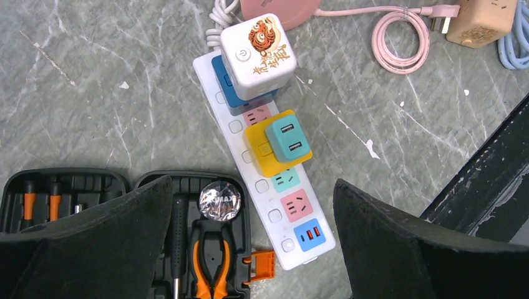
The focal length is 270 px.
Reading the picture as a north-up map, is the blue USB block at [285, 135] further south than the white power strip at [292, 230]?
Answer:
No.
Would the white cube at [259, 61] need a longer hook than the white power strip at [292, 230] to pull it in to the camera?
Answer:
No.
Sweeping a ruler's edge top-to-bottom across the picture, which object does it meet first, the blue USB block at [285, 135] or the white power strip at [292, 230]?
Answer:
The blue USB block.
